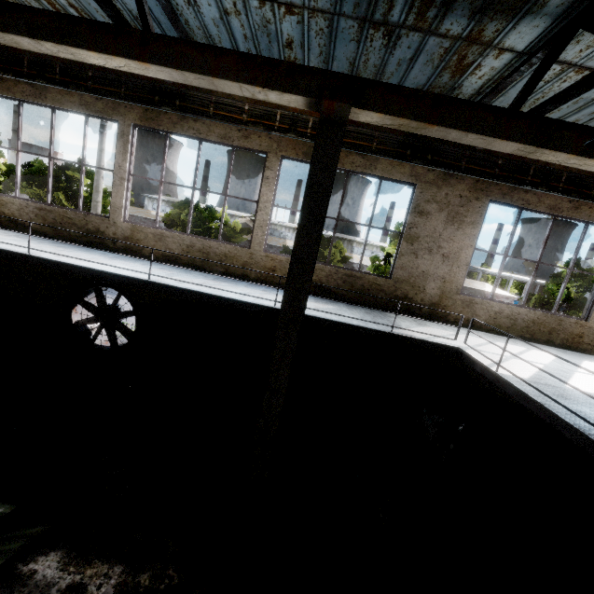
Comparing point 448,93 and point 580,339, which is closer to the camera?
point 448,93

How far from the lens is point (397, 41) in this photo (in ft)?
18.7

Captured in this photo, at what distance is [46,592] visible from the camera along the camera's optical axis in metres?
4.19

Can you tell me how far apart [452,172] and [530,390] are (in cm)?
581

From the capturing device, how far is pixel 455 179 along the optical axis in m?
7.95

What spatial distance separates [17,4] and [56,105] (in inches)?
144

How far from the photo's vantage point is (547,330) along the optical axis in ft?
28.1

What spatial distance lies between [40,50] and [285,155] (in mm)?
5087

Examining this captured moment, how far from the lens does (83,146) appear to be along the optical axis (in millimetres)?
8208

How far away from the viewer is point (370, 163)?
7953 millimetres

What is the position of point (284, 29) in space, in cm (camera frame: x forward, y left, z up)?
(602, 25, 541)

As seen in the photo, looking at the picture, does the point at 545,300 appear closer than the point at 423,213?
No

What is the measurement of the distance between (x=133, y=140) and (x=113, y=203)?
1.82 metres

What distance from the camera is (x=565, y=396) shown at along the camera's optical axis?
4.51m

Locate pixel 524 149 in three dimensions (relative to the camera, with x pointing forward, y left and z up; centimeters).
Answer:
(514, -391, 254)

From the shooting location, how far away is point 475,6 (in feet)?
15.2

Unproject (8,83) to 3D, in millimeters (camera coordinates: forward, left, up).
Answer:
(7926, 7696, 5705)

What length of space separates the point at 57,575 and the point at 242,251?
707 centimetres

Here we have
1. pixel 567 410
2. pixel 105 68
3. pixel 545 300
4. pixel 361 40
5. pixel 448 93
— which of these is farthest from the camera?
pixel 545 300

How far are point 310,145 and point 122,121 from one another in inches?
200

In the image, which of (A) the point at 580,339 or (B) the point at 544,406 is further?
(A) the point at 580,339

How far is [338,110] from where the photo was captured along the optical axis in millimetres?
4744

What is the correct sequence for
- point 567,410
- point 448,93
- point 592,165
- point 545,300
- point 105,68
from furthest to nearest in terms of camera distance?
point 545,300, point 105,68, point 448,93, point 592,165, point 567,410
